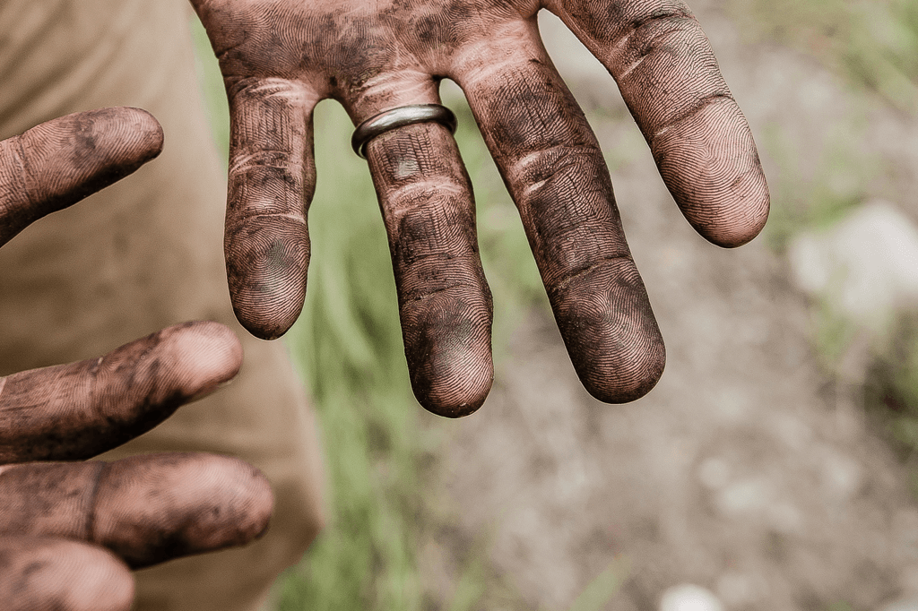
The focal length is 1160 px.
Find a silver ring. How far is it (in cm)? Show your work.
Position in the image: (400, 123)
Edges: (351, 136), (452, 110)
Apparent size = sqrt((452 - 351)**2 + (136 - 110)**2) = 104 px
Physical size ~ 2.1 cm
Distance = focal length * physical size / apparent size = 1160 * 2.1 / 104 = 23.4 cm
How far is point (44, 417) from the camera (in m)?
0.19
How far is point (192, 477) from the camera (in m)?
0.17
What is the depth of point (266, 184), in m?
0.22
